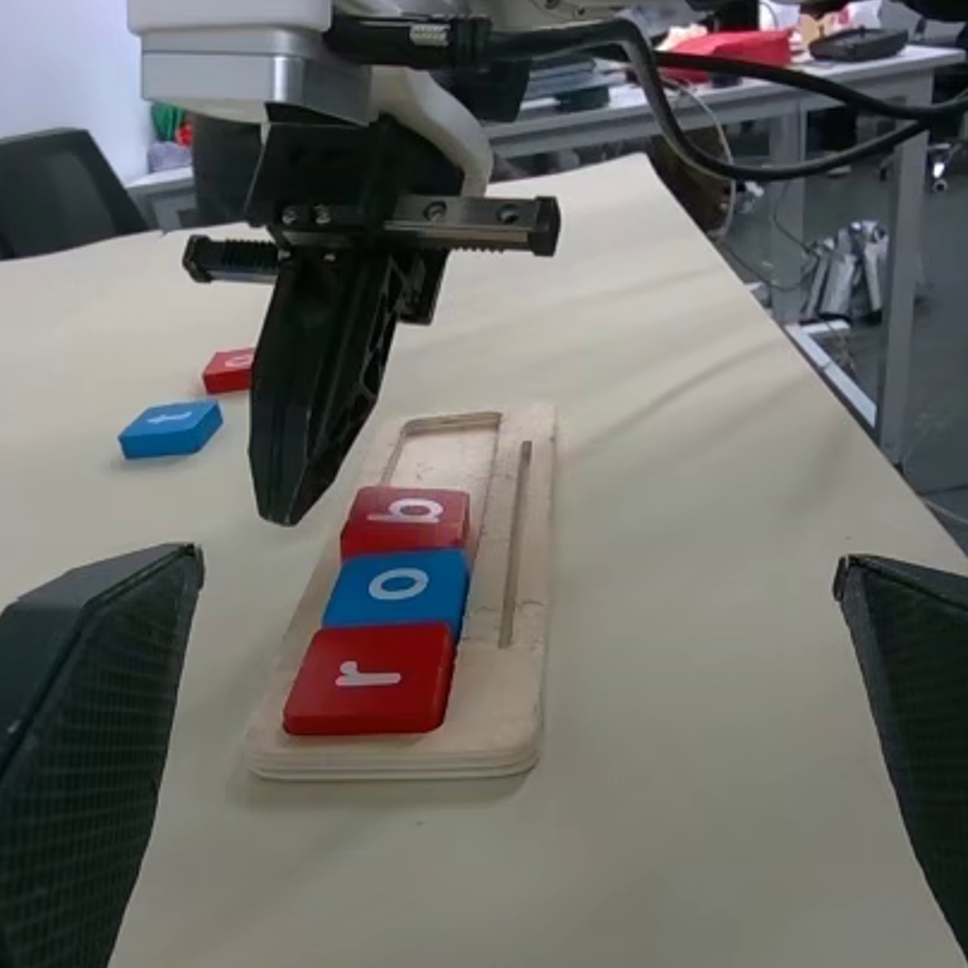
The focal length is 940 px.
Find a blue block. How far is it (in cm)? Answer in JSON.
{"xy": [403, 585], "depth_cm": 22.8}
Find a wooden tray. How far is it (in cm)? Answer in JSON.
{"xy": [494, 458], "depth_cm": 29.0}
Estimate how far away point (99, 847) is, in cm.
7.2
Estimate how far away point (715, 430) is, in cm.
31.5
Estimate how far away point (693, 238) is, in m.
0.55
